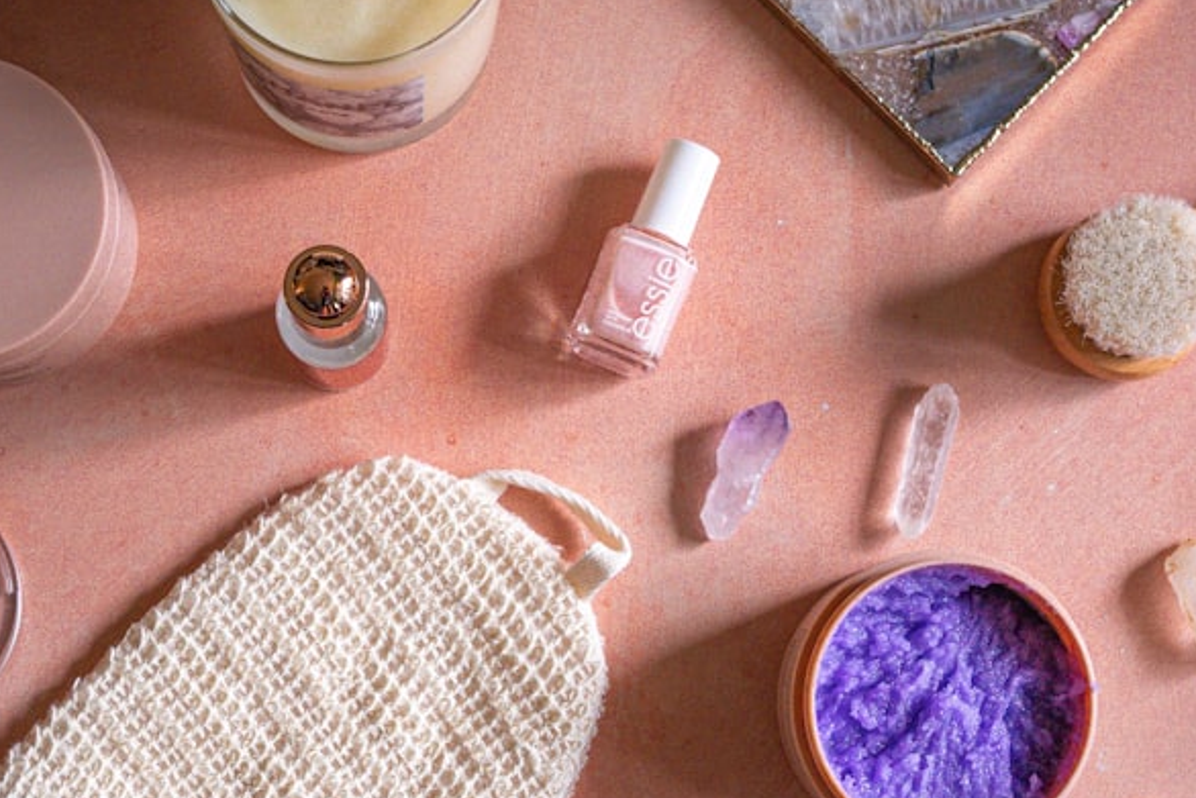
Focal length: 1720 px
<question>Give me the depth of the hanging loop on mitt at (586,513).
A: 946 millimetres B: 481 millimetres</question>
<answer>B</answer>
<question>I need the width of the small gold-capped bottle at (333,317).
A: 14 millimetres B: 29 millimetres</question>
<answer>B</answer>
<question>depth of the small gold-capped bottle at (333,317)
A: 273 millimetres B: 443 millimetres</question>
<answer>B</answer>
